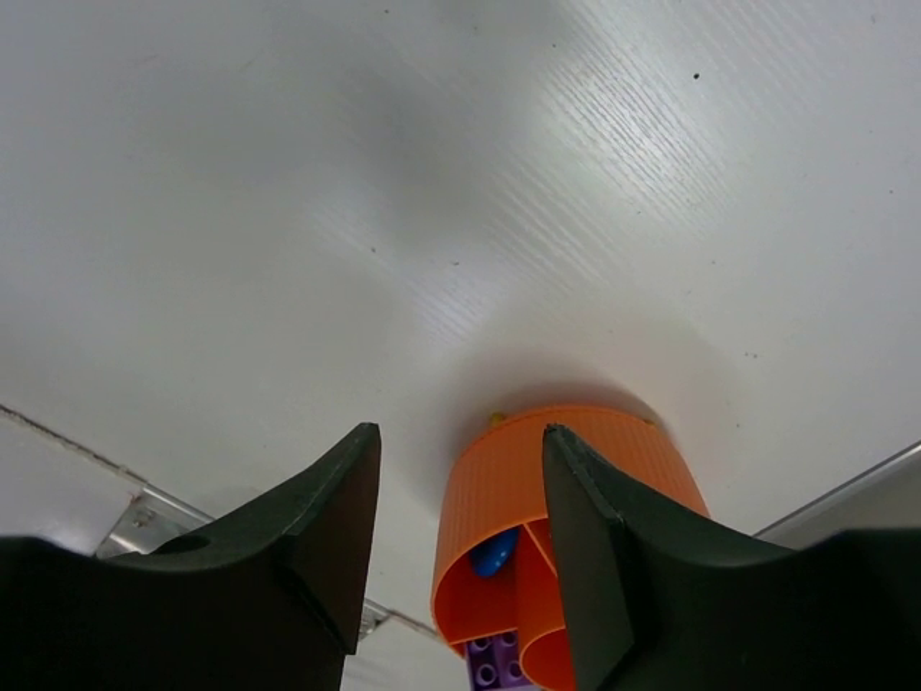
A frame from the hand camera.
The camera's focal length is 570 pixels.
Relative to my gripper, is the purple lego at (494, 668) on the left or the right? Right
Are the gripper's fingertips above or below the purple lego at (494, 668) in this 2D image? Above
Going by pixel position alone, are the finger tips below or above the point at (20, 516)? Above
